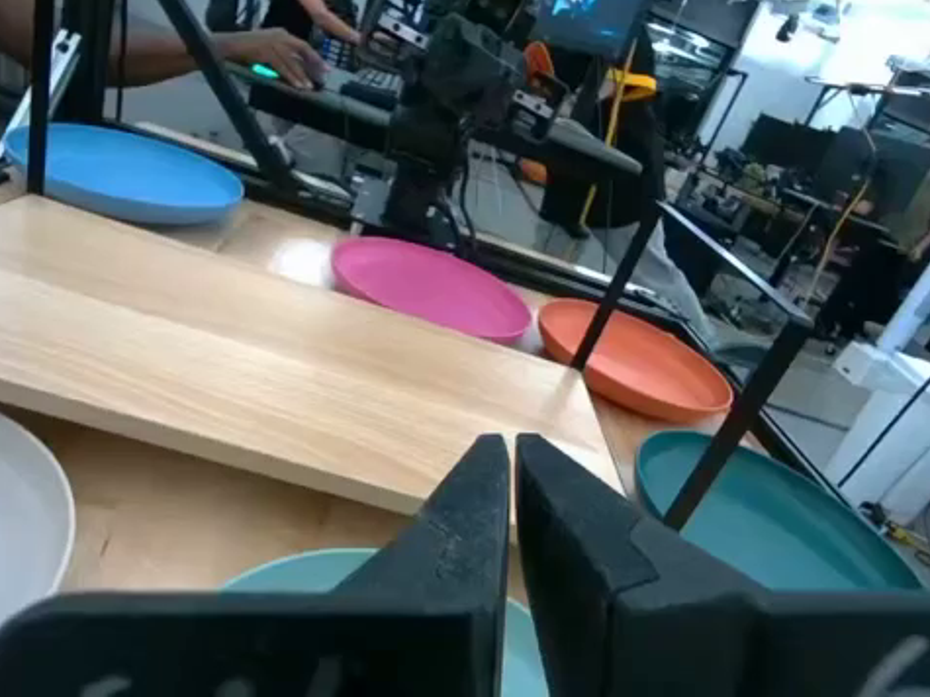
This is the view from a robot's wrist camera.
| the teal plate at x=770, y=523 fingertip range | 43.3 centimeters |
